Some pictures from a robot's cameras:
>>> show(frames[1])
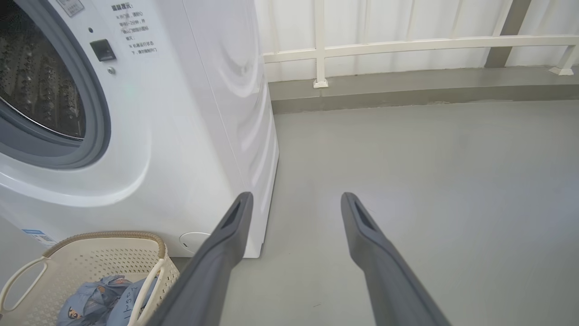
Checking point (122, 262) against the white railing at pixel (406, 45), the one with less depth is point (122, 262).
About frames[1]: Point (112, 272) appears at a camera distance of 51cm.
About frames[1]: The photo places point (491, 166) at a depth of 63cm.
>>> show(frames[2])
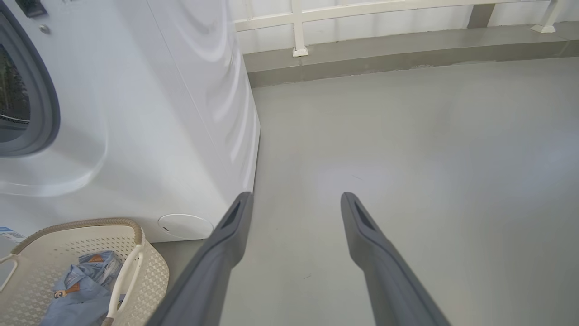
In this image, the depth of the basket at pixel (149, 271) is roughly 38cm.
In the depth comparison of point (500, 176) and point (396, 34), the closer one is point (500, 176).
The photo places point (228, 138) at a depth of 43cm.
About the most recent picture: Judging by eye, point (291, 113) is 83cm from the camera.
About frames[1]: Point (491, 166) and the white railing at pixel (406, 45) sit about 59cm from each other.
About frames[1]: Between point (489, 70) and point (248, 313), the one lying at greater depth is point (489, 70).
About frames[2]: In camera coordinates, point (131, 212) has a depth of 40cm.
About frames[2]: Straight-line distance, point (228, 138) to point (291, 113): 44cm.
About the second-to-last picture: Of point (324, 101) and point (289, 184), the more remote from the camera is point (324, 101).
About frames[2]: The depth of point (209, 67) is 35cm.
